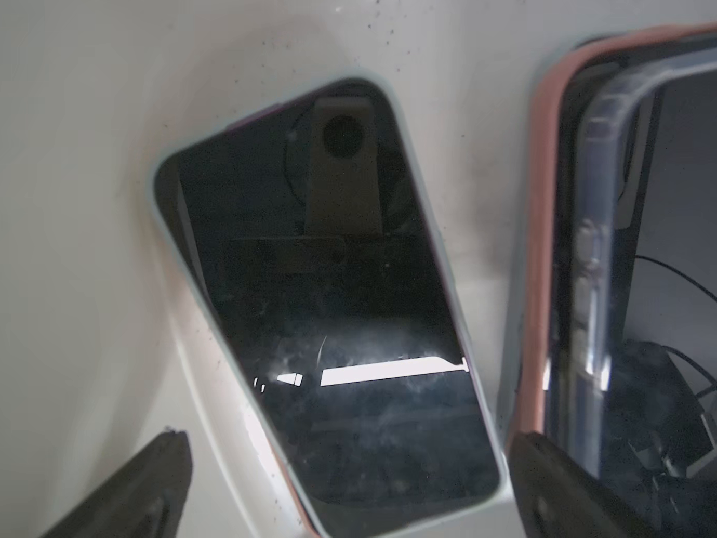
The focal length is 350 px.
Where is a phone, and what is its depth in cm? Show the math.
Location: (315, 293)
Edge pixels: (238, 367), (443, 276)
Apparent span = sqrt((443 - 238)**2 + (367 - 276)**2) = 224 px
Real span ~ 7.9 cm
Depth = focal length * real span / apparent span = 350 * 7.9 / 224 = 12.3 cm
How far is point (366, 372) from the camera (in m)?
0.129
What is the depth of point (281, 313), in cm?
12.1
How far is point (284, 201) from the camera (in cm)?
11.2
